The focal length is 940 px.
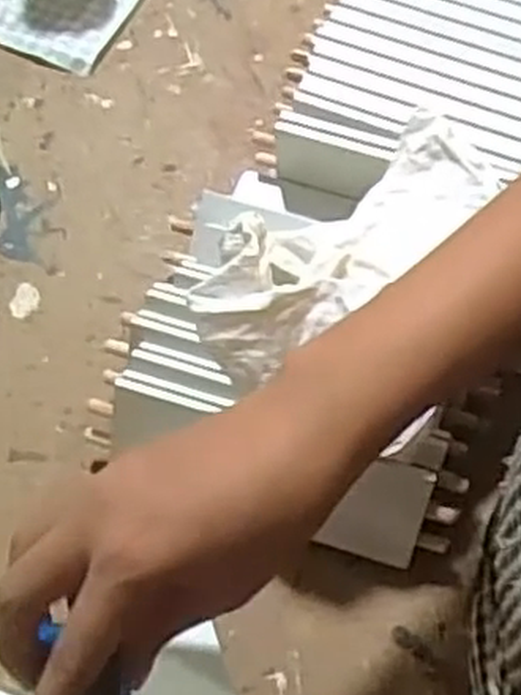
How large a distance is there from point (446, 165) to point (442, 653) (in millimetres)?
266

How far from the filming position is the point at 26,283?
615 mm

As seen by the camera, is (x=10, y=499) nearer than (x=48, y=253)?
Yes

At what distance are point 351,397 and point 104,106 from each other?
15.75 inches

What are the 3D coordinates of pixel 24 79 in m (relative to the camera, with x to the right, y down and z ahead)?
(-0.168, -0.192, 0.690)

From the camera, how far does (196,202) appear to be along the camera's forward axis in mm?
631

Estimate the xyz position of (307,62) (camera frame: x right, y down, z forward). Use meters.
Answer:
(0.032, -0.190, 0.625)

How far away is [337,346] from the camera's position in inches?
14.61

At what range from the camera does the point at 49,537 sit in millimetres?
345

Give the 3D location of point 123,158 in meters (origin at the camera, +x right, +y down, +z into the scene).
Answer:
(-0.093, -0.130, 0.656)

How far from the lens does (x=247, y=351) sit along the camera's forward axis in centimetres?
45.5

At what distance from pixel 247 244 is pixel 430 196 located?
11.2 cm

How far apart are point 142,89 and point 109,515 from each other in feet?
1.38

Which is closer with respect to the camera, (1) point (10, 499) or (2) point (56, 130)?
(1) point (10, 499)

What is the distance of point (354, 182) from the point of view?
23.50 inches

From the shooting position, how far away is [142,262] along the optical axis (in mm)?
617

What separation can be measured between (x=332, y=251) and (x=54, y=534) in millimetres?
218

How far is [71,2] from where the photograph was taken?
71.5 cm

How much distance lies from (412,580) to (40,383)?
0.25 metres

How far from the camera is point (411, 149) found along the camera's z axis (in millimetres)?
525
